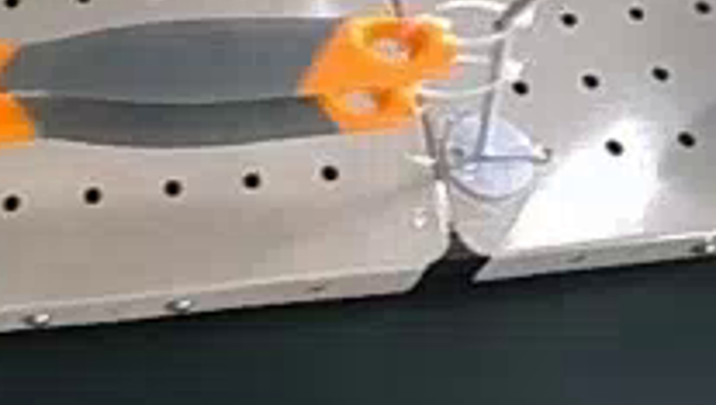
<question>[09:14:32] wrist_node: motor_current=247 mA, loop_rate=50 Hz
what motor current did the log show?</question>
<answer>the log showed a motor current of 247 mA.</answer>
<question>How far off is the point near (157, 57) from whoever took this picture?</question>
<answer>18.0cm or so.</answer>
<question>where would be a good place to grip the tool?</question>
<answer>around the grey part of its handles</answer>
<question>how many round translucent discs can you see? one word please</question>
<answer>one</answer>
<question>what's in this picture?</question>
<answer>a tool with grey and orange handles lies against pale metal panels dotted with holes, next to a round translucent disc and some thin metal wire, with a dark area below.</answer>
